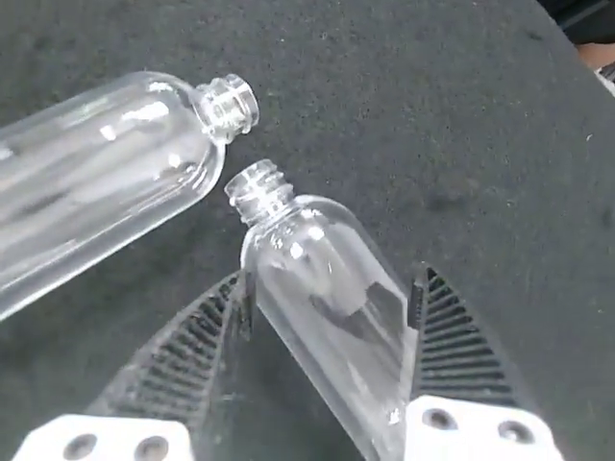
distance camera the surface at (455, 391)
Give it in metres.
0.086 metres
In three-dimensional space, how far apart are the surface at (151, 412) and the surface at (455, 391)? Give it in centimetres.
5.8 centimetres
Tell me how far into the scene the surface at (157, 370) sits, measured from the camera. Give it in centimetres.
9.1 centimetres
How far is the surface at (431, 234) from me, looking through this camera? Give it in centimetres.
18.3 centimetres
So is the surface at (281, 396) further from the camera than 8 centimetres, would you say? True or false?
True
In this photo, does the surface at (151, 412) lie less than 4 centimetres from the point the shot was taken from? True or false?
False
